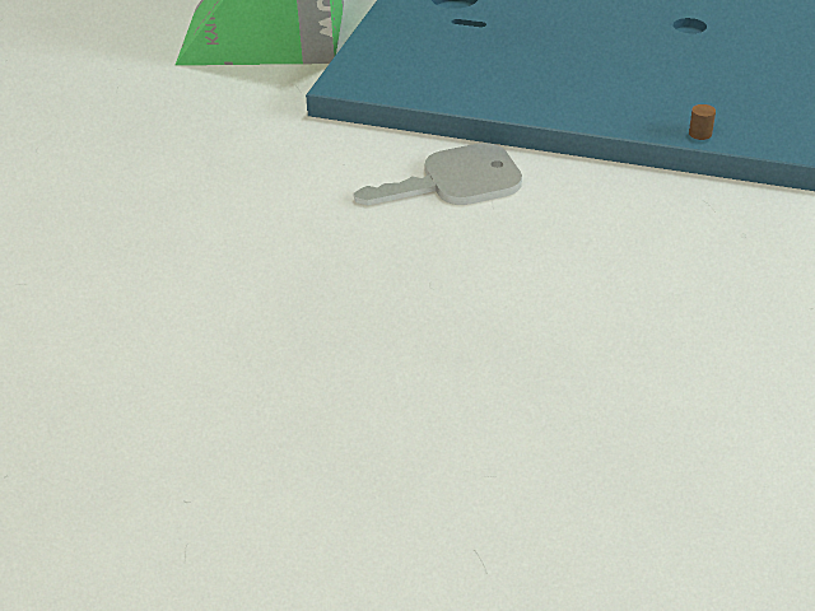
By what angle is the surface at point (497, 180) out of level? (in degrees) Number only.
0
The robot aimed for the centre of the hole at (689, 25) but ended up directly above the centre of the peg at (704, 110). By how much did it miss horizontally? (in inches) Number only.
3
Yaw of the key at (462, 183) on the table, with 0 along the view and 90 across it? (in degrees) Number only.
74
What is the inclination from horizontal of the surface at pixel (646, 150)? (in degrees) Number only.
89
